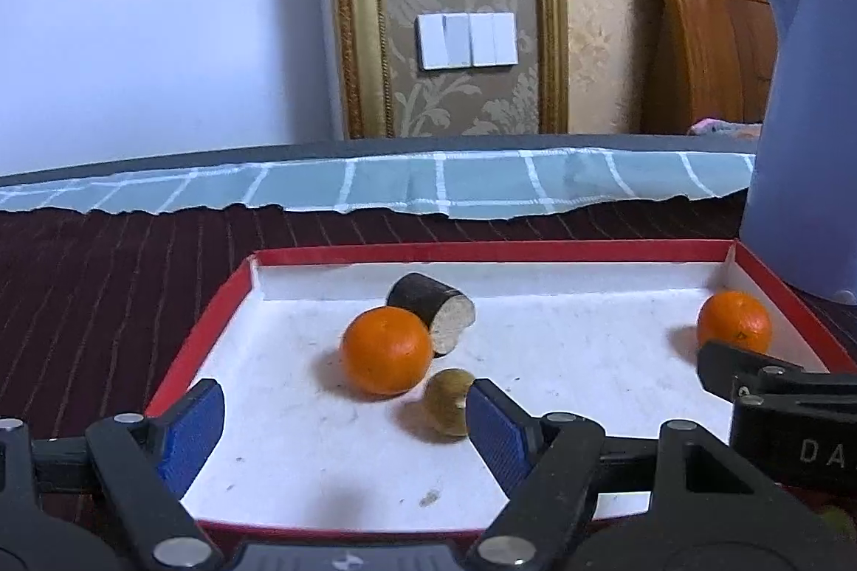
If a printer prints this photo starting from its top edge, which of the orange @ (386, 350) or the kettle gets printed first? the kettle
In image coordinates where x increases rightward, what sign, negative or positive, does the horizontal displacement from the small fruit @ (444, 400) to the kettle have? positive
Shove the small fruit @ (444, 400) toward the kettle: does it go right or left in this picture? right
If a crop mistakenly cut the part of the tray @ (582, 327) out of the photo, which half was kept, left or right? left
